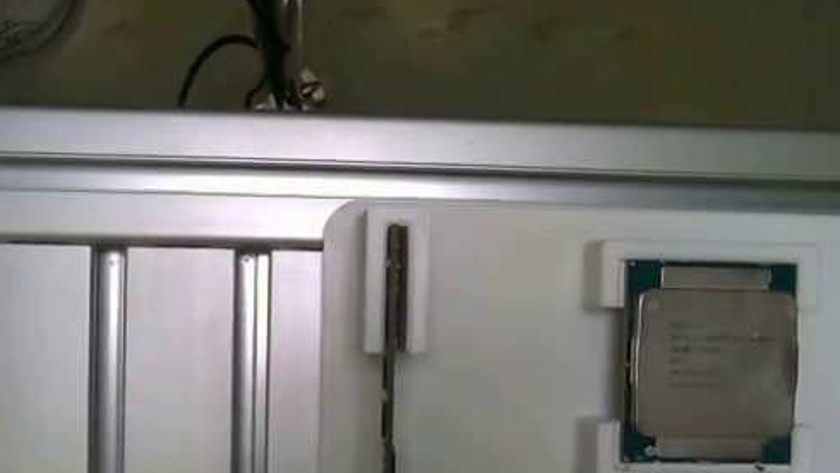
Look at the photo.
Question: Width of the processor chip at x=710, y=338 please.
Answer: about 4.3cm

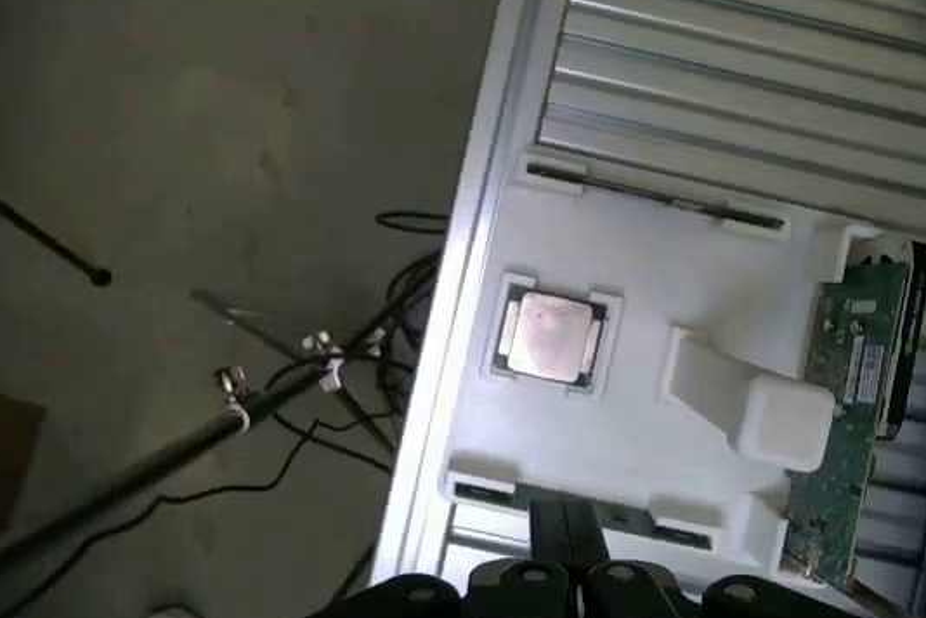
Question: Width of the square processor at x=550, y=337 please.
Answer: about 5.2cm

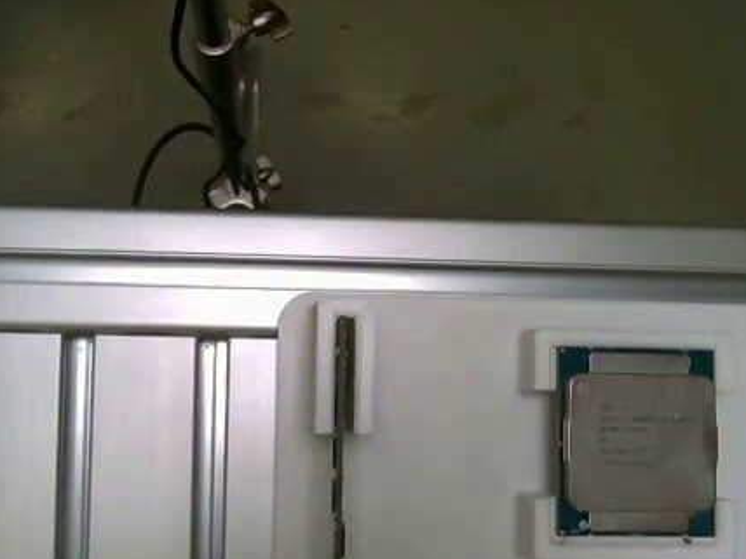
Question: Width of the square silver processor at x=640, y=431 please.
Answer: about 4.1cm

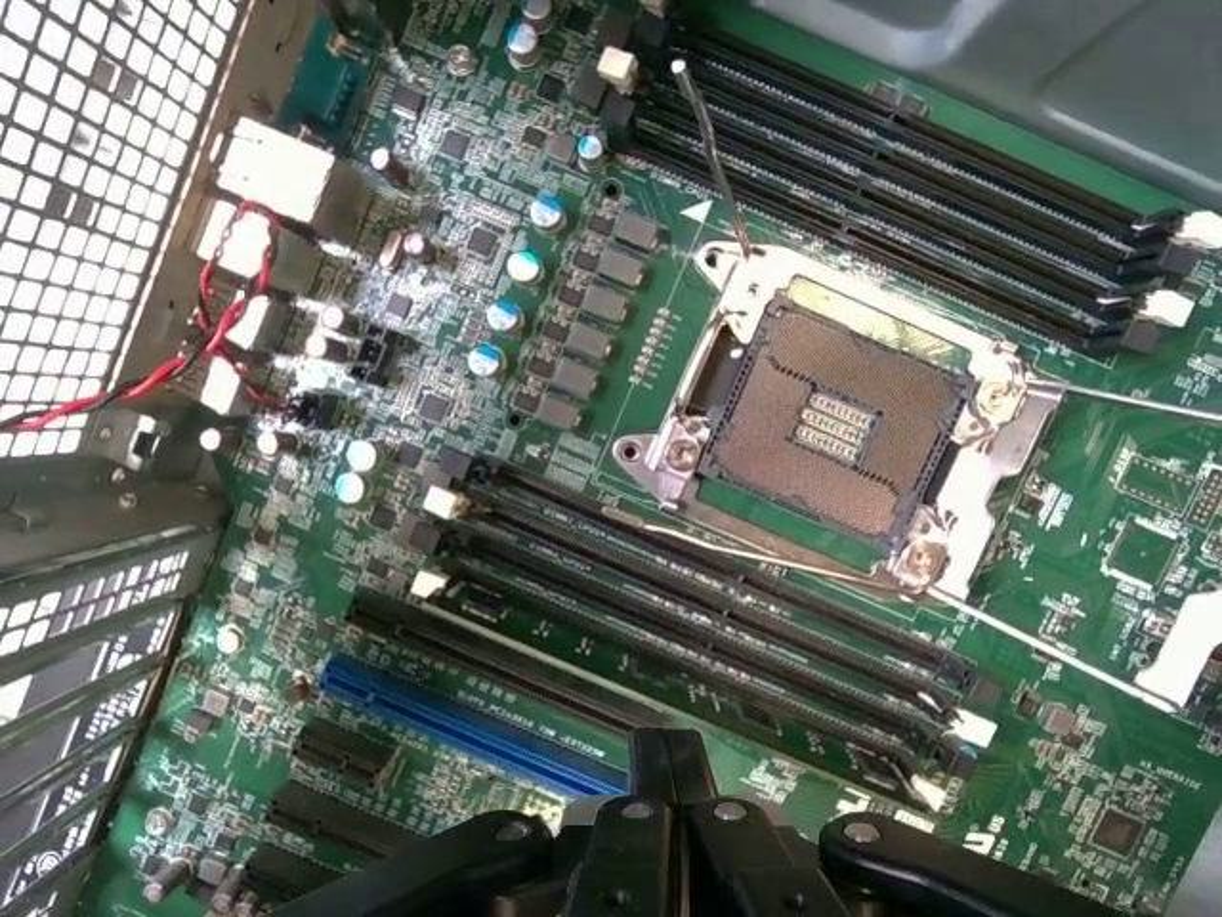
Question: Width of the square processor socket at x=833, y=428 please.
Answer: about 5.9cm

